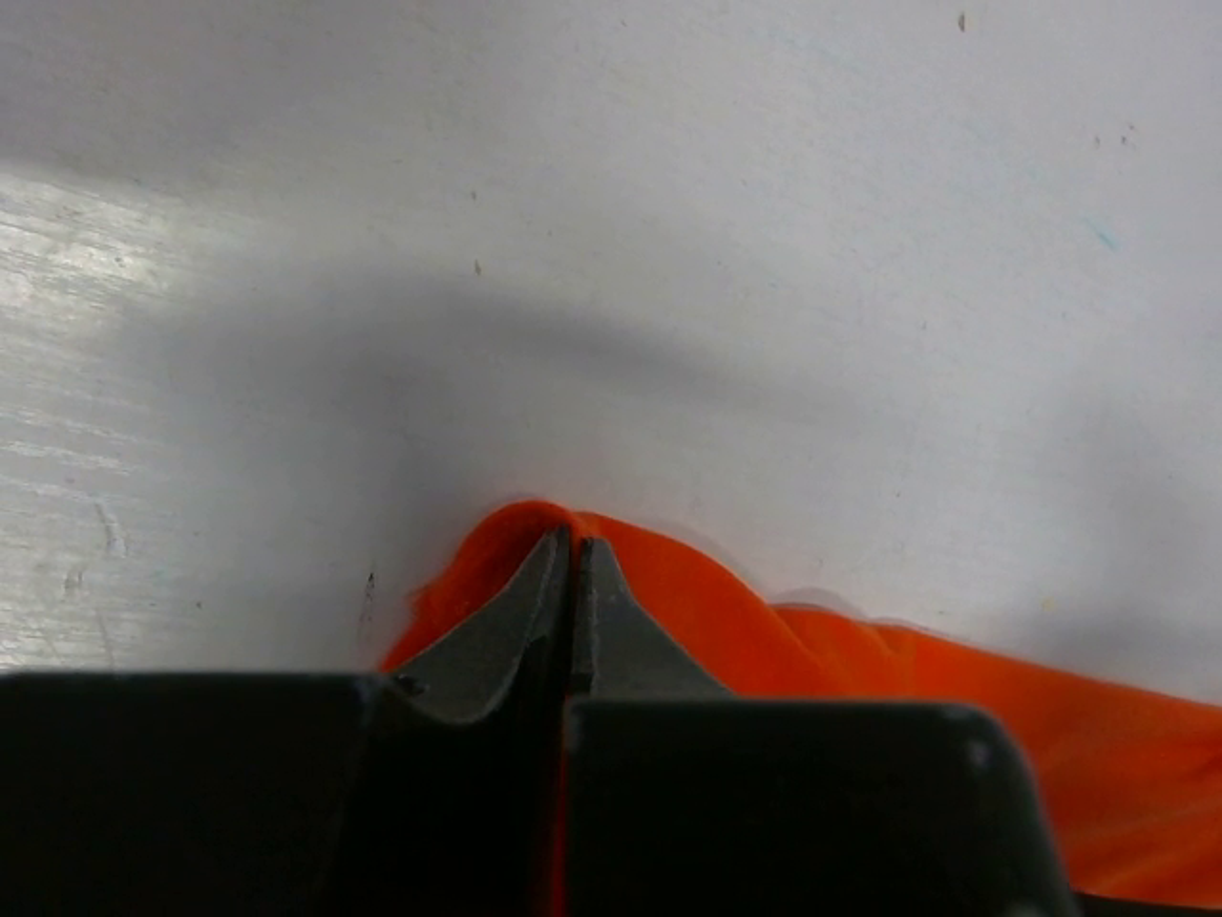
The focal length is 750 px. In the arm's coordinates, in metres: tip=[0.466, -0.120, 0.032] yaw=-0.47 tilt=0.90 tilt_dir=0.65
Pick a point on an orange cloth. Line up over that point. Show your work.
Orange cloth: at (1127, 759)
Where the gripper would land: (545, 537)
Error right in the picture ≈ 0.232 m
Error up in the picture ≈ -0.103 m
Picture right, in the arm's axes = (cos(yaw), sin(yaw)) = (cos(-0.47), sin(-0.47)) = (0.892, -0.453)
Picture up, in the arm's axes = (-sin(yaw), cos(yaw)) = (0.453, 0.892)
Move = error right * picture right + error up * picture up = 0.232 * (0.892, -0.453) + (-0.103) * (0.453, 0.892) = (0.160, -0.197) m
Target = tip + move = (0.466, -0.120) + (0.160, -0.197) = (0.626, -0.317) m
Distance to move = sqrt(0.160^2 + (-0.197)^2) = 0.254 m
Lined up already (within 0.02 m)? 0.254 >= 0.02, so no
